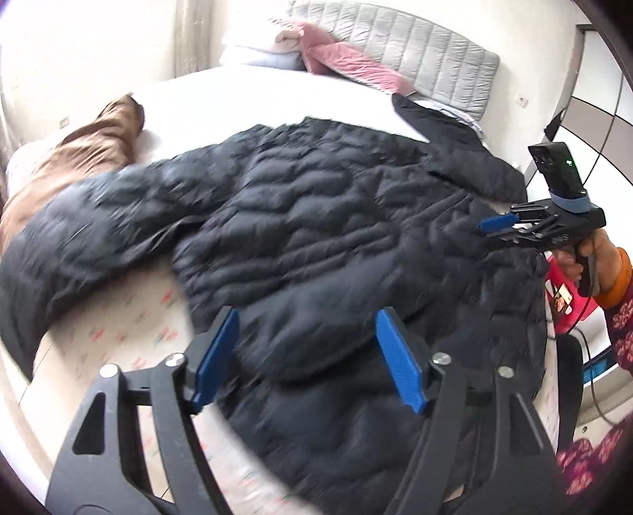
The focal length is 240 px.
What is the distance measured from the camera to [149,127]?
506 mm

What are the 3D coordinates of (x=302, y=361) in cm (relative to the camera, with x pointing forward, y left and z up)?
(17.4, 0.4, -8.1)

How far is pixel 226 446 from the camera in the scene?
0.444 feet

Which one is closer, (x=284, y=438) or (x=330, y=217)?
(x=284, y=438)

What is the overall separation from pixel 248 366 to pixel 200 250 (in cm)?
11.9

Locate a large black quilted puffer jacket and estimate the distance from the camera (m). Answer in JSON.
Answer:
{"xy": [316, 229], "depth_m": 0.282}

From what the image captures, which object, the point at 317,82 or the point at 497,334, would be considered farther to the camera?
the point at 317,82

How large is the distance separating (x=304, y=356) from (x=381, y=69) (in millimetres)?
1539

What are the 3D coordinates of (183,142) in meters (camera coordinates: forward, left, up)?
(0.462, 0.284, 0.254)

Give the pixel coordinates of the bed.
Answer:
(237, 99)

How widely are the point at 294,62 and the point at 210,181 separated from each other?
133.6cm

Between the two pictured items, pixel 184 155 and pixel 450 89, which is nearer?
pixel 184 155

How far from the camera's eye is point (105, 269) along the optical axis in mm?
175

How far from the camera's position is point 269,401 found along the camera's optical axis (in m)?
0.16

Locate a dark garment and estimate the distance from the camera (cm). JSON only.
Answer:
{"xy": [454, 131], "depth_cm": 71.2}

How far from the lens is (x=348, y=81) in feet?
3.60

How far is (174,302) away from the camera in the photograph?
0.20 metres

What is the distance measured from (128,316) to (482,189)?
681mm

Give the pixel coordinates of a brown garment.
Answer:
[79, 158]

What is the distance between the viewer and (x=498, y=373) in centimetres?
5.8

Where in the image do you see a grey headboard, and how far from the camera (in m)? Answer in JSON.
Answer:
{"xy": [434, 63], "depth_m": 1.065}

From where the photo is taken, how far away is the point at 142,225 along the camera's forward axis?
20.9 centimetres
